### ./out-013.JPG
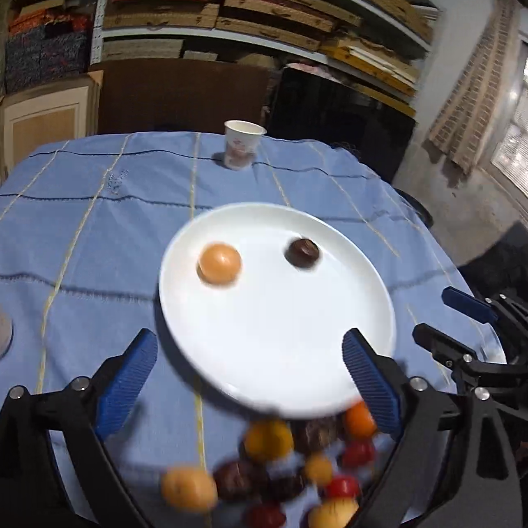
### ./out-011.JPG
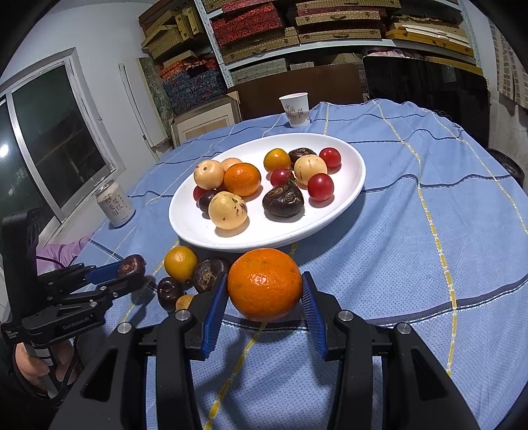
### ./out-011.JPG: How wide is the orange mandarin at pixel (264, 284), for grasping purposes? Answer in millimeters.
43 millimetres

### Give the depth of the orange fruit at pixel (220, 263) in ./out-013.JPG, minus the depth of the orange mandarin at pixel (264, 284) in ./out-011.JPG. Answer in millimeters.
149 millimetres

